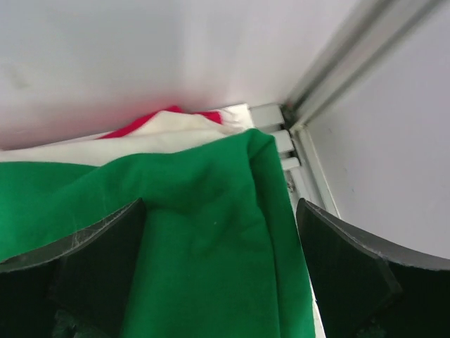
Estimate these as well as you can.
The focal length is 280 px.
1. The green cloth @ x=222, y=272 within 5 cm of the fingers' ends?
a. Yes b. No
a.
